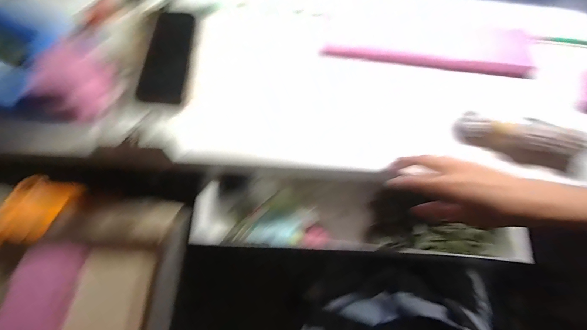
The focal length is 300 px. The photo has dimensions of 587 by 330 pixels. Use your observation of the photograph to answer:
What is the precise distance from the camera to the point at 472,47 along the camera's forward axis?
509 millimetres

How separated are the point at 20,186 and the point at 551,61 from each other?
2.592 ft

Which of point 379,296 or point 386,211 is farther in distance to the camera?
point 386,211

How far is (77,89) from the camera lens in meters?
0.38

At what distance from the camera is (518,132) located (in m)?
0.39

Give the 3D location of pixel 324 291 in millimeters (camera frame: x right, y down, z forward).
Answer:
(46, 189, 439)

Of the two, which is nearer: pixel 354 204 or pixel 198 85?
pixel 198 85

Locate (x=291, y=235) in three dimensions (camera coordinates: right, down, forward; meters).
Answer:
(-0.002, 0.102, 0.426)

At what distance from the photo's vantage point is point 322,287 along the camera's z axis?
446 millimetres

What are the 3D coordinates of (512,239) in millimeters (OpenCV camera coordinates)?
(302, 103, 407)

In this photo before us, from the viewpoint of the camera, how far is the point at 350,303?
0.41 metres

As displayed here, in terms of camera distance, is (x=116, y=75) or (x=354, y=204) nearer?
(x=116, y=75)

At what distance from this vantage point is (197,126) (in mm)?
362

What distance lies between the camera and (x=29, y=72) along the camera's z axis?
1.158ft

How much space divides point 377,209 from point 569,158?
0.26 m

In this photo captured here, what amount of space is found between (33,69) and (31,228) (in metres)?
0.20

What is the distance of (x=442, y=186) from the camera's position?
0.30 meters

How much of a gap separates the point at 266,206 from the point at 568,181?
41.5 centimetres

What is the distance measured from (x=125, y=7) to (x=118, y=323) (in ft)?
1.43

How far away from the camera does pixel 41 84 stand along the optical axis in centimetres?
35.8

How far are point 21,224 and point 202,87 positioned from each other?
0.919 feet
